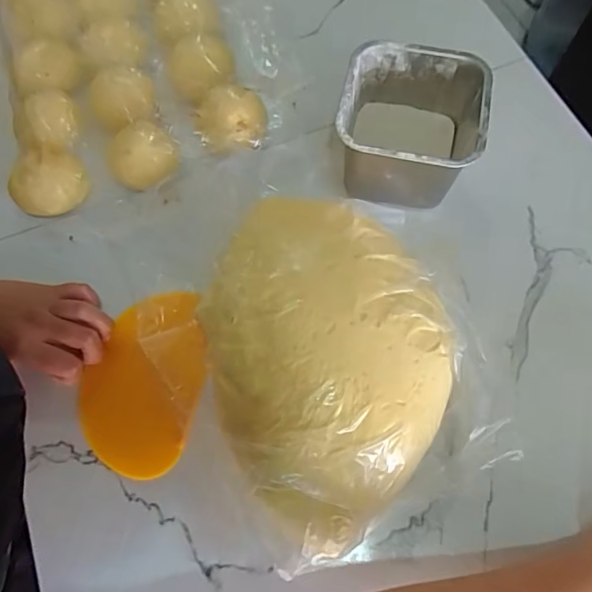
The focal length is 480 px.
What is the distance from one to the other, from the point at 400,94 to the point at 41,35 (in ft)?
1.215

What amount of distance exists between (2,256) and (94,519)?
0.251 m

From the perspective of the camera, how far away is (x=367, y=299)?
351 mm

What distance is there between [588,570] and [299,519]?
18.7cm

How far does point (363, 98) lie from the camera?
465mm

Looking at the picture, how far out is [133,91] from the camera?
474 millimetres

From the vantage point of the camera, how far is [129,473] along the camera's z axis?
0.372m

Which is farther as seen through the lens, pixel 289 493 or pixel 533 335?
pixel 533 335

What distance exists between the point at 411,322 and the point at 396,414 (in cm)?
6.9

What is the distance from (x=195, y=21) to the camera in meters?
0.494

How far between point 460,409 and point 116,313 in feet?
0.964

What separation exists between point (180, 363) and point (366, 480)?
0.553 feet

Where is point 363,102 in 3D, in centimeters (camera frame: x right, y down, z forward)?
(6.5, -18.9, 46.8)

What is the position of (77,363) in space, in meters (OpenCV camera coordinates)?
(-0.172, 0.053, 0.380)

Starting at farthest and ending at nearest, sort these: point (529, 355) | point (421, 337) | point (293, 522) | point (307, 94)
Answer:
1. point (307, 94)
2. point (529, 355)
3. point (421, 337)
4. point (293, 522)

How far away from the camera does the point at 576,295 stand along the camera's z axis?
1.408 ft

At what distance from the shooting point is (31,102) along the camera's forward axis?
0.455 meters

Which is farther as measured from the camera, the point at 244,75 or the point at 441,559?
the point at 244,75

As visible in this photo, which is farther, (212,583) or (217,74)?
(217,74)

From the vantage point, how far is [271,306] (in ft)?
1.148

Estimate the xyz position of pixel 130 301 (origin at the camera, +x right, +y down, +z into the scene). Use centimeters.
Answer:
(-14.5, 0.5, 42.2)

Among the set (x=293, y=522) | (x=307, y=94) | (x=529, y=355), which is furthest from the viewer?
(x=307, y=94)

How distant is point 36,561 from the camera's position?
1.148ft
